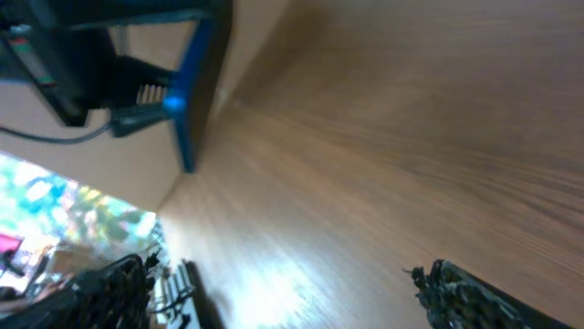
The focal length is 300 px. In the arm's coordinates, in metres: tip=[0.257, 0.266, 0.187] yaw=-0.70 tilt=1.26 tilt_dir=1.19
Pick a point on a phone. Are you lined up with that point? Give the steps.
Phone: pixel (197, 87)
Spot straight below the gripper: below the picture
Offset right in the picture ≈ -0.034 m
Offset up in the picture ≈ 0.097 m
Picture right, in the arm's axes = (cos(yaw), sin(yaw)) = (cos(-0.70), sin(-0.70)) = (0.765, -0.644)
Picture up, in the arm's axes = (-sin(yaw), cos(yaw)) = (0.644, 0.765)
Move = offset right * picture right + offset up * picture up = -0.034 * (0.765, -0.644) + 0.097 * (0.644, 0.765) = (0.036, 0.096) m
New position = tip + move = (0.257, 0.266) + (0.036, 0.096) = (0.293, 0.362) m
Length of the move = sqrt(0.036^2 + 0.096^2) = 0.103 m
Lined up (within 0.02 m)? 0.103 >= 0.02, so no
